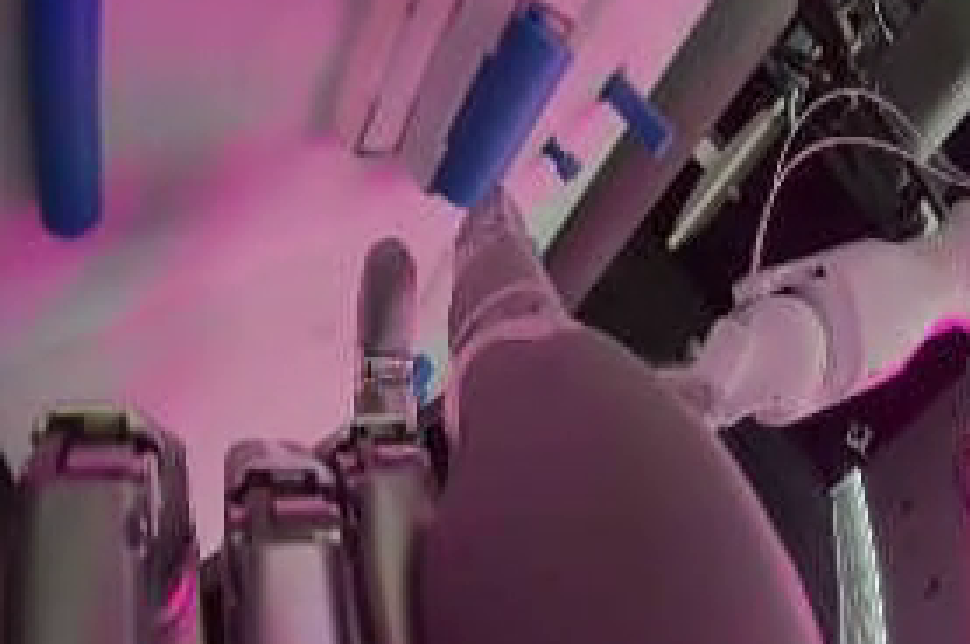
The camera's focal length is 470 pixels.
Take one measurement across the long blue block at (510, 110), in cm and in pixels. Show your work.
Real size ~ 2.4 cm
Opposite edges: (470, 88), (534, 124)
Apparent size = sqrt((534 - 470)**2 + (124 - 88)**2) = 73 px
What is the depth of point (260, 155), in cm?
12.1
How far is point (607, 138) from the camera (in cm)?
31.5
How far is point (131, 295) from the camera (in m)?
0.117
